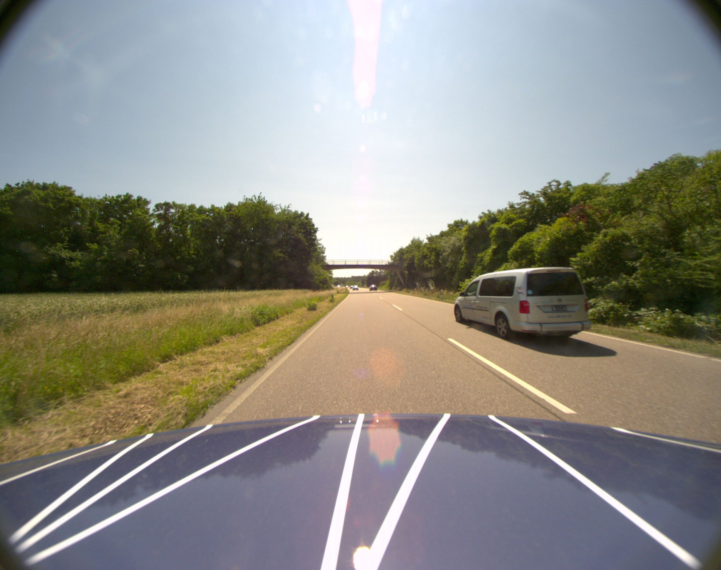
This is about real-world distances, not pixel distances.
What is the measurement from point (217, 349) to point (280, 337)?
5.73ft

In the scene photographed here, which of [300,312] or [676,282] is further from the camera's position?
[300,312]

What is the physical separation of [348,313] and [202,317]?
7893 mm

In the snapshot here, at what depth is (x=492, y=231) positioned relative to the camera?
2371cm

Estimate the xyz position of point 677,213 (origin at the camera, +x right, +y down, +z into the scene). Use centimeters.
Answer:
(1286, -303, 1031)

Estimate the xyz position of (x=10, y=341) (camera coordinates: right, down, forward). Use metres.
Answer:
(-7.06, 1.07, 5.09)

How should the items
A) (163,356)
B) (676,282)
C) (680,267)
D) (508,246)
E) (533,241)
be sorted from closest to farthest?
(676,282) → (163,356) → (680,267) → (533,241) → (508,246)

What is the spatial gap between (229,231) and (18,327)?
40.4m

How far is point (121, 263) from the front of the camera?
3578 centimetres

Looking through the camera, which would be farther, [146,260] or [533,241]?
[146,260]

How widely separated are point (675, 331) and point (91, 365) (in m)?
9.05

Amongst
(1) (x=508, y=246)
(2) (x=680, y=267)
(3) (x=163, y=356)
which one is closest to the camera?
(3) (x=163, y=356)

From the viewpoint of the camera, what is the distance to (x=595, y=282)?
4139 mm

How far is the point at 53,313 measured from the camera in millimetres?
6797

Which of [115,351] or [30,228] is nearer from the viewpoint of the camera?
[115,351]

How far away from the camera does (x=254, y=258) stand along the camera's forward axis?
1572 inches

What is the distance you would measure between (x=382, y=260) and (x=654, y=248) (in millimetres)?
45071

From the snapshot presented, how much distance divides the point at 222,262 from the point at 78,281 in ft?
64.7

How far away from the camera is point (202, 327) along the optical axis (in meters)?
7.79

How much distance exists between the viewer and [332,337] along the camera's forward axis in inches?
325

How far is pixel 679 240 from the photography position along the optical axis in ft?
28.2

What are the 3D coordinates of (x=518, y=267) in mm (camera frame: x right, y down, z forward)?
(10362, -1316, 16811)

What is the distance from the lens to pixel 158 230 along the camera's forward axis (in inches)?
1467
